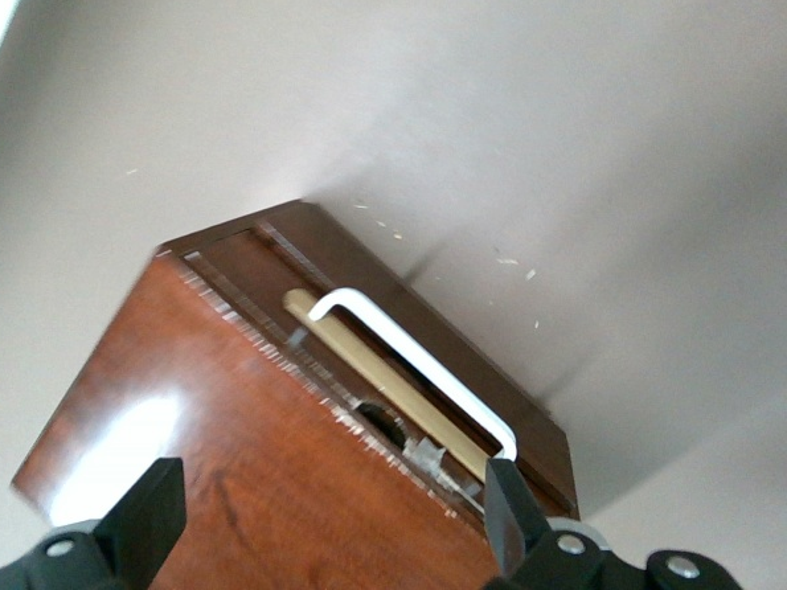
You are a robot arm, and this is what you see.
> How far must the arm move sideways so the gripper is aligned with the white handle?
0.1 centimetres right.
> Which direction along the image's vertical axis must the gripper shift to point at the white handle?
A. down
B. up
B
